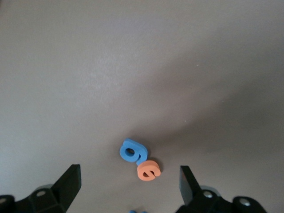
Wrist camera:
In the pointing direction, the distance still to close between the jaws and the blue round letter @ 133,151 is 4.3 centimeters.
